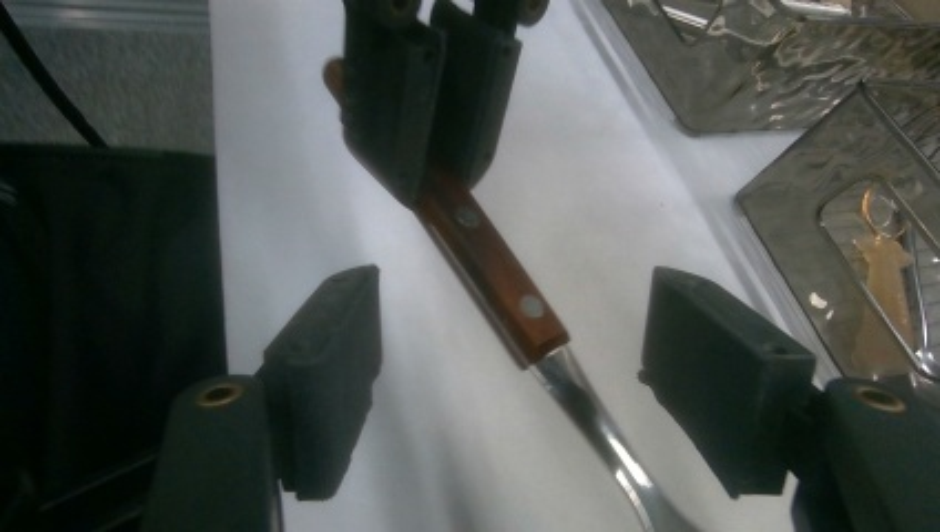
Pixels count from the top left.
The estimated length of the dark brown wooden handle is 0.051 m.
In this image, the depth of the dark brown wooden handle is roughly 0.107 m.
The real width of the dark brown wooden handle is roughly 0.013 m.
